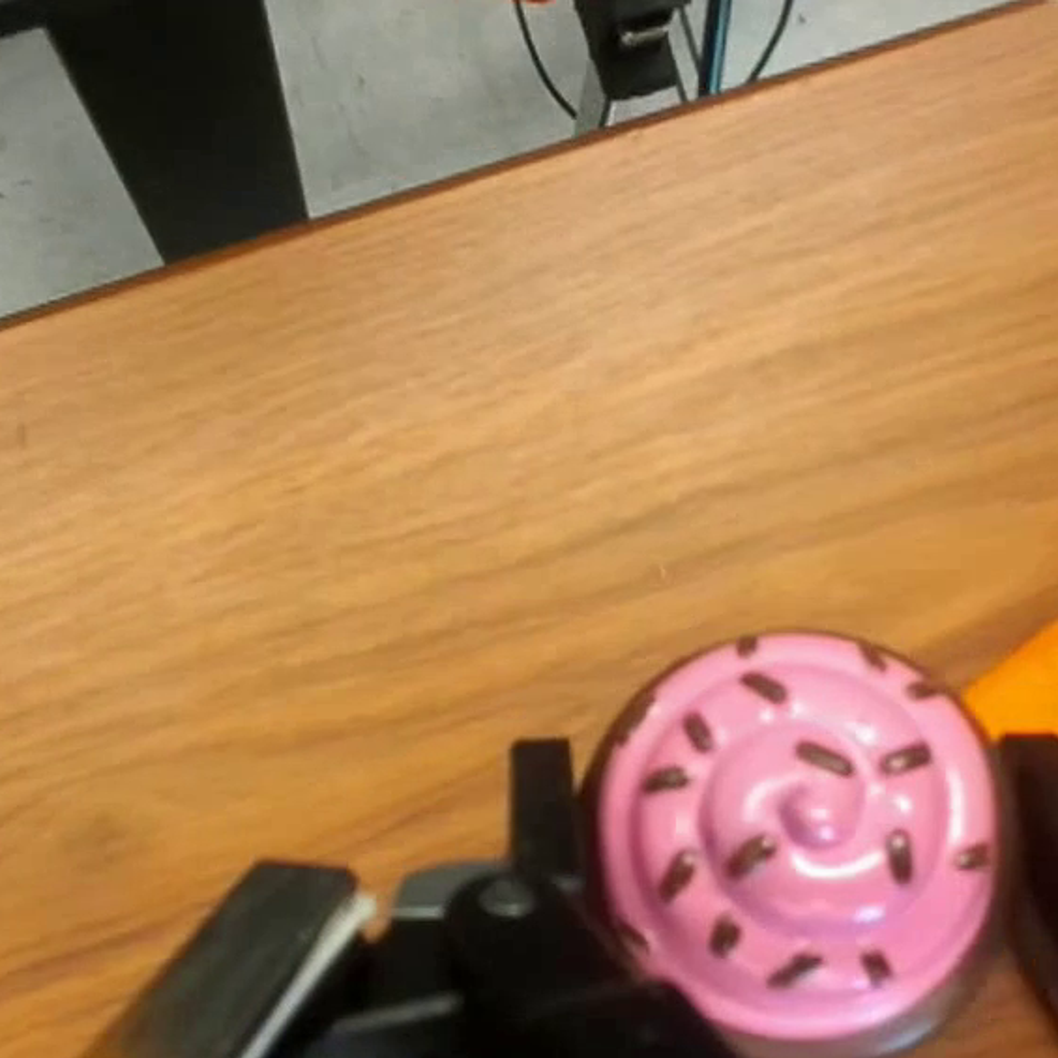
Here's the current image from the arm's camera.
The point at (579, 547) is 0 mm above the table.
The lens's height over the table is 314 mm.
